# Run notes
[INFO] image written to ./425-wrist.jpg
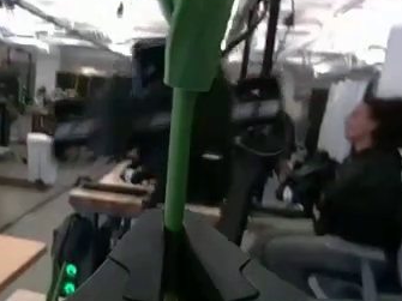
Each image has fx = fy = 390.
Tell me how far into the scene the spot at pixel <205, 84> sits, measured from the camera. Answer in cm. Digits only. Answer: 8.9
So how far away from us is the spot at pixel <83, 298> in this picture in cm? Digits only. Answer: 5.8
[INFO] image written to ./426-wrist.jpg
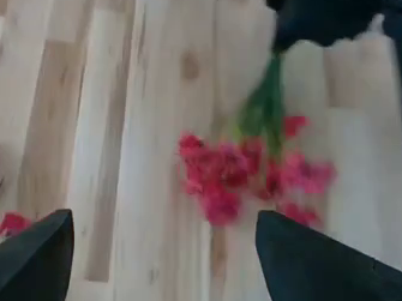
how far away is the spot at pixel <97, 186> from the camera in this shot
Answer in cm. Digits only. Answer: 33.8
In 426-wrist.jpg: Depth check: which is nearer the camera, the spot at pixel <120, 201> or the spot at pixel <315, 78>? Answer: spot at pixel <120, 201>
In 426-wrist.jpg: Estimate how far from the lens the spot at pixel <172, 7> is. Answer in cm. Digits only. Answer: 43.7
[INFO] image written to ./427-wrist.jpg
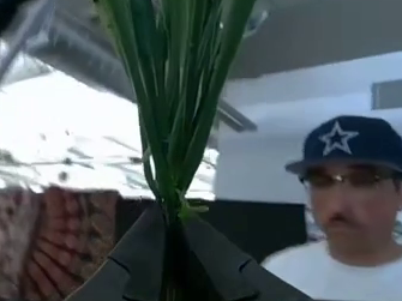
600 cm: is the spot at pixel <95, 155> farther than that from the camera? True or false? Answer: False
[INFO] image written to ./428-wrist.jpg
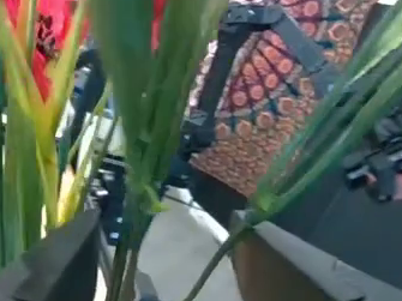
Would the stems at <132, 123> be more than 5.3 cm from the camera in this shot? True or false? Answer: True
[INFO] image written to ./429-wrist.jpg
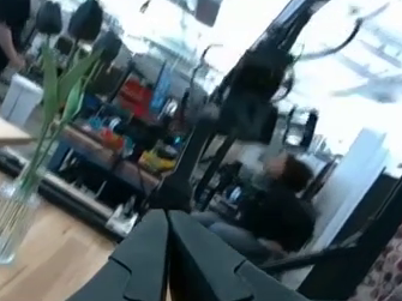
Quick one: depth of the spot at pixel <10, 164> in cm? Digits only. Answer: 74.2
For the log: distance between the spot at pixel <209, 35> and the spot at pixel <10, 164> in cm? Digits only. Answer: 476.5
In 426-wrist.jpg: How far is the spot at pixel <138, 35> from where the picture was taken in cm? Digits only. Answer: 41.0
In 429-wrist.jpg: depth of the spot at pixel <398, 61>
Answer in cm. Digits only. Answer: 469.4
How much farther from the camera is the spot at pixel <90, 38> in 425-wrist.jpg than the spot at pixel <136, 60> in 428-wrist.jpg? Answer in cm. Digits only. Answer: 533.0
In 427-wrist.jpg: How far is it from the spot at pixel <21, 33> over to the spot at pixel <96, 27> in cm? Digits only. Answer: 222.7
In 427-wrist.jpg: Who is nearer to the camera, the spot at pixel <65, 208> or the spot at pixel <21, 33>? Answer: spot at pixel <21, 33>
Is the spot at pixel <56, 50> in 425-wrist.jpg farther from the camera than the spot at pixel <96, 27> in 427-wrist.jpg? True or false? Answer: True
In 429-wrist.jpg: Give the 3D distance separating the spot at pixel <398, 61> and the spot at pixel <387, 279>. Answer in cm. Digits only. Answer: 253.3
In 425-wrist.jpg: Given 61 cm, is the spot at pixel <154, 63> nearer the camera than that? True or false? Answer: True
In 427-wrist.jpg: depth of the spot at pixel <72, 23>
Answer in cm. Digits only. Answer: 261.5
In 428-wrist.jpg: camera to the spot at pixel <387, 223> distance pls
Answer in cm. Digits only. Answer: 173.1
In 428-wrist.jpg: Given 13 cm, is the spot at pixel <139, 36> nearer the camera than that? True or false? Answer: True
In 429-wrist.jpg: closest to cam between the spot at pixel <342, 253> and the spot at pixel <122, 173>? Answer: spot at pixel <342, 253>
